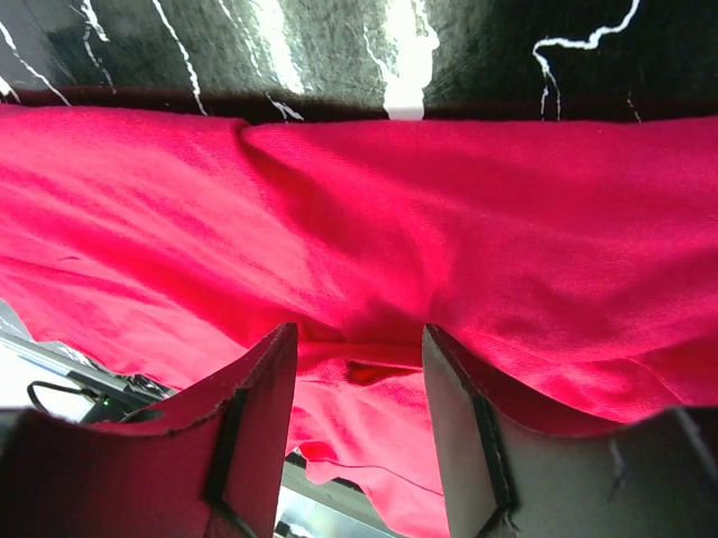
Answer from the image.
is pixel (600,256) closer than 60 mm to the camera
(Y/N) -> N
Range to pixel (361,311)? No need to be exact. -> 168 mm
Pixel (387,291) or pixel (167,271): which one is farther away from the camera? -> pixel (167,271)
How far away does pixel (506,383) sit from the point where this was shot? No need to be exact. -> 92 mm
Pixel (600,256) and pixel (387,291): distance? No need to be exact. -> 68 mm
